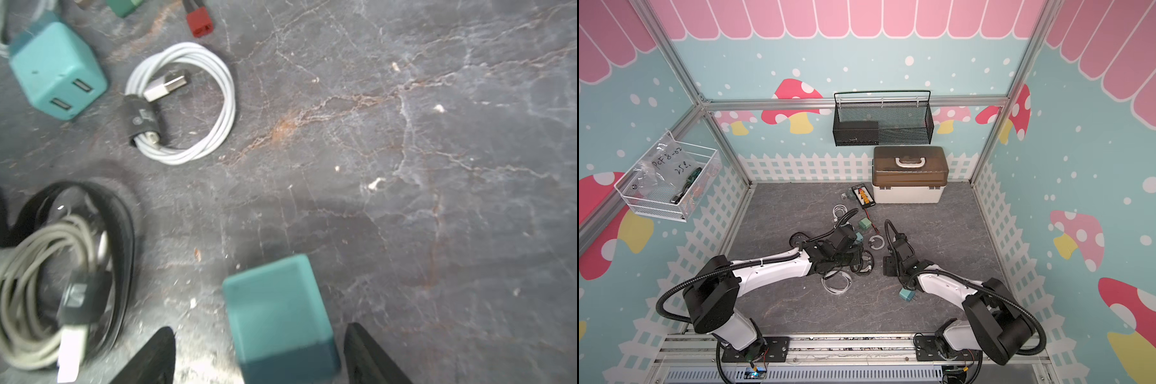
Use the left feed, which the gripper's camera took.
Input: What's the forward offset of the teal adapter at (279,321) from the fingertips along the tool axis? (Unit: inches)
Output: about 0.3 in
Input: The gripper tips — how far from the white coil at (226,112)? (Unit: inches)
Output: about 4.3 in
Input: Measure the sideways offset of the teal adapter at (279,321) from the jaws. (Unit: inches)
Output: right: 0.3 in
